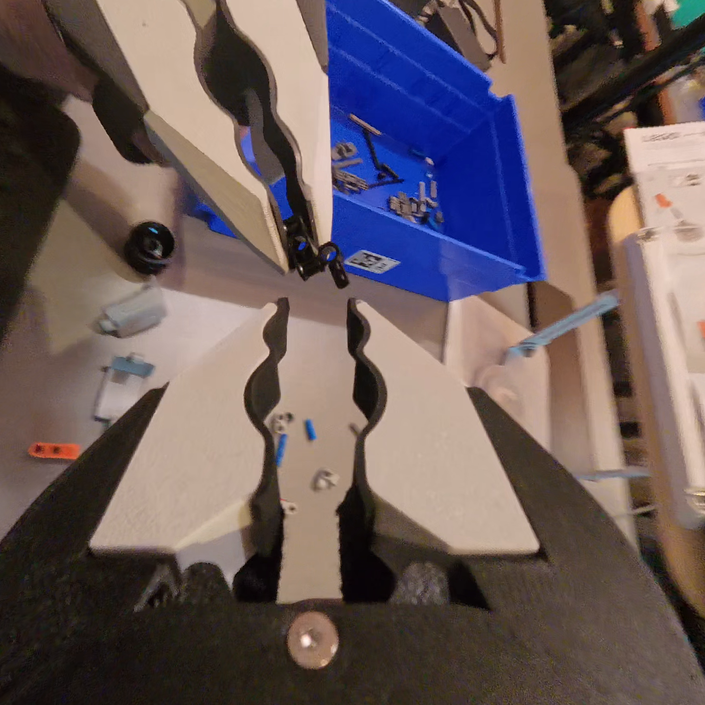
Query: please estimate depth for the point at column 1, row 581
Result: The distance between the lens and the point at column 1, row 581 is 5.5 centimeters.
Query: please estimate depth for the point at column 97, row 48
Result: The distance between the lens and the point at column 97, row 48 is 11.9 centimeters.
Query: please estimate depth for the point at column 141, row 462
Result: The distance between the lens and the point at column 141, row 462 is 7.3 centimeters.
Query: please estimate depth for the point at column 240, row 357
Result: The distance between the lens and the point at column 240, row 357 is 10.1 centimeters.
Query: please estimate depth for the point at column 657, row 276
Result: The distance between the lens and the point at column 657, row 276 is 32.9 centimeters.
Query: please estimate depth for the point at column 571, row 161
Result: The distance between the lens and the point at column 571, row 161 is 278.6 centimeters.
